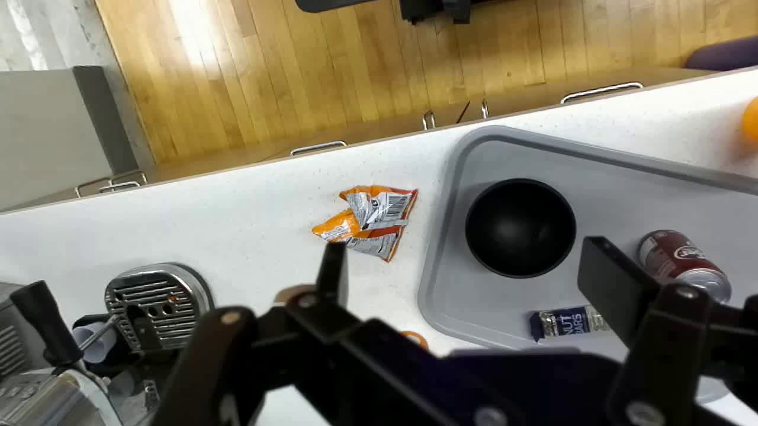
What's the range from the camera to the nut bar at (565, 321)? Use a full sentence. -> Along the camera's viewing axis, the nut bar at (565, 321) is 56.6cm out.
Could you tell me whether the black footed bowl at (520, 227) would fit into a gap 20cm wide? -> Yes
Which of the dark red Dr Pepper can at (675, 261) and the grey tray at (441, 266) is the camera farther from? Use a full sentence. -> Of the dark red Dr Pepper can at (675, 261) and the grey tray at (441, 266), the one sitting further away is the grey tray.
What is the distance between the camera and the crumpled orange snack bag at (370, 218)? Use a full sentence. -> The distance from the camera to the crumpled orange snack bag at (370, 218) is 55.2cm.
In three-dimensional space, how far apart are the nut bar at (565, 321) and the crumpled orange snack bag at (370, 218)? Use a full sentence. -> The estimated distance from the crumpled orange snack bag at (370, 218) to the nut bar at (565, 321) is 28.9cm.
